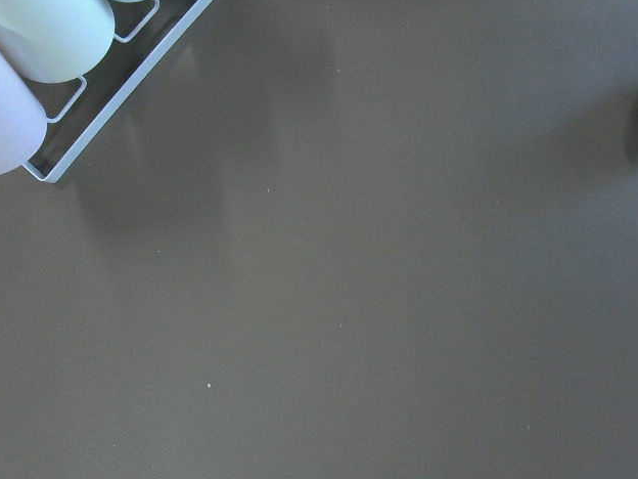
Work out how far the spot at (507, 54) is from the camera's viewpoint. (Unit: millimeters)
377
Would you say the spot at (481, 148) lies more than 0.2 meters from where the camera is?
Yep.
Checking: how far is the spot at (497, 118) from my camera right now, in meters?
0.376
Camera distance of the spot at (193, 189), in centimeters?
38.7
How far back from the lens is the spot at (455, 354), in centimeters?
37.4
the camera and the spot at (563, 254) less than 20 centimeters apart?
Nope.
